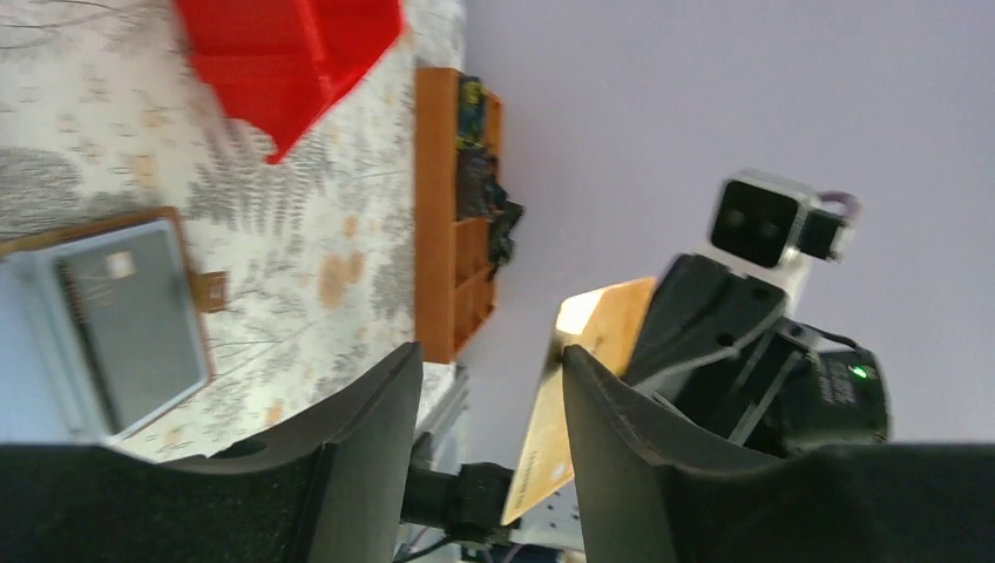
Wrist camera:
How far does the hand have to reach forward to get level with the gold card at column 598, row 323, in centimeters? Something like 1.0 centimeters.
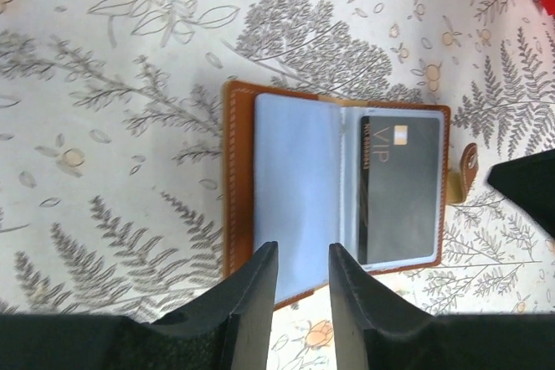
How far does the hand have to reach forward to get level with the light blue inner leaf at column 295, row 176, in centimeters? Something like 3.4 centimeters.
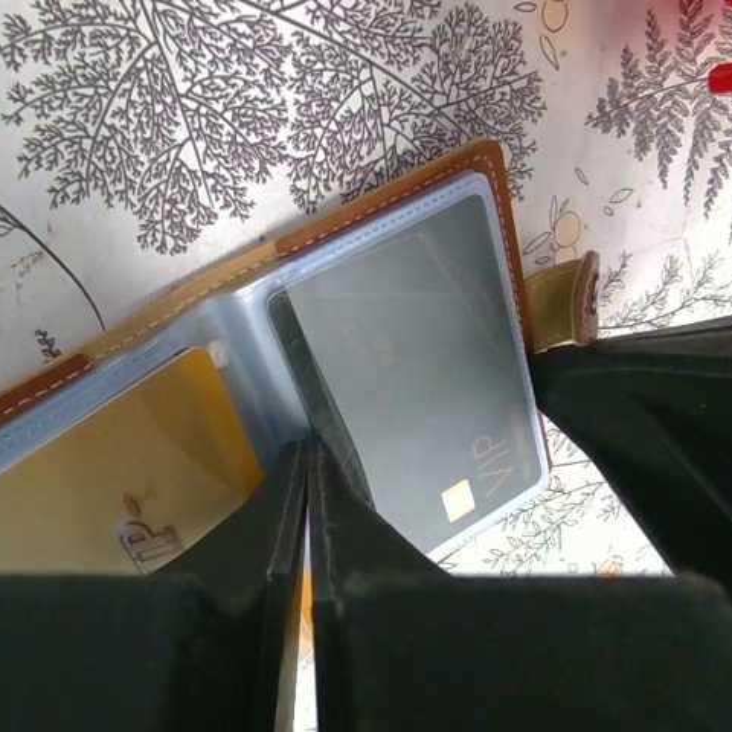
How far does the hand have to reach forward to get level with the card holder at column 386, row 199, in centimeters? Something like 3.7 centimeters.
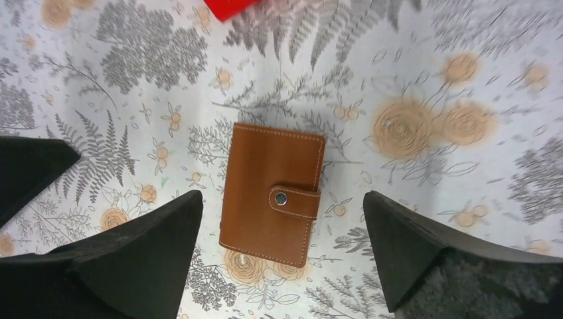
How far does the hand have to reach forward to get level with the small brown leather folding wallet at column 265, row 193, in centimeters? Something like 4.5 centimeters.
